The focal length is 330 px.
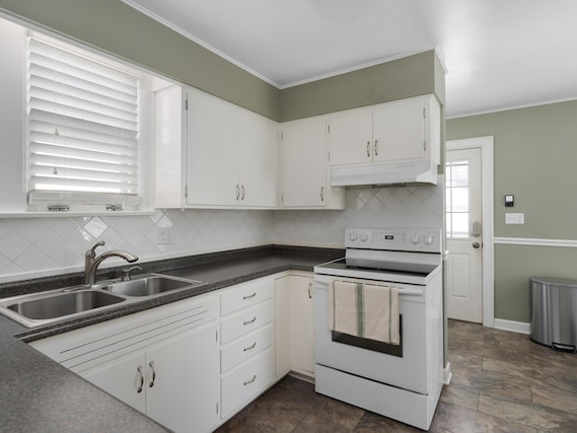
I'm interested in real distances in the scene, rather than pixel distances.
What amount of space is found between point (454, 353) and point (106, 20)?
3.67 m

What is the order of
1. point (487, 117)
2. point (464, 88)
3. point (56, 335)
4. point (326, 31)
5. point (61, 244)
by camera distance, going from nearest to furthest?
point (56, 335) < point (61, 244) < point (326, 31) < point (464, 88) < point (487, 117)

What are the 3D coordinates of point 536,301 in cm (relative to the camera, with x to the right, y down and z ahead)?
(248, 85, 326)

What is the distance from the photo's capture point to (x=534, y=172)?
3.48 meters

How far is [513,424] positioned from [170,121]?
2.90 m

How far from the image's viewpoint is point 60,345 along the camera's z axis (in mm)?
1208

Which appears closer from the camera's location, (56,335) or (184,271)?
(56,335)

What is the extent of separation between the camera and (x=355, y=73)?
2665 mm

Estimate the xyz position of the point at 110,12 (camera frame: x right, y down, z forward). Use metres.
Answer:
(-0.96, -1.09, 1.74)

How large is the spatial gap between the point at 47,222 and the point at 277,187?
1.79m

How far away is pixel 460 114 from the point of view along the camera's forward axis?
12.6ft

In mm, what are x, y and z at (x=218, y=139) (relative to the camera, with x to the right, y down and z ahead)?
(-514, -566, 2394)

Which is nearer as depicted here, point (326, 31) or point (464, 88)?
point (326, 31)

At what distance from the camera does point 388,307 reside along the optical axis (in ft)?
6.58

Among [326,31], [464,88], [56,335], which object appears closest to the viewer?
[56,335]

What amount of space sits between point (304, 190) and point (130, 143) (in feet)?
4.66

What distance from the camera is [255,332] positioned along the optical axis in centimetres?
222

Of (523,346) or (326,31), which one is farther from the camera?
(523,346)

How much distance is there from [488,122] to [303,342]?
3.20 meters

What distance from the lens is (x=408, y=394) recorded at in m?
1.99

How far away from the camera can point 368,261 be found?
252 cm

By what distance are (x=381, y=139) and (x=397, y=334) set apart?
141 cm

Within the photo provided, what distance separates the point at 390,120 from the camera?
2.47m
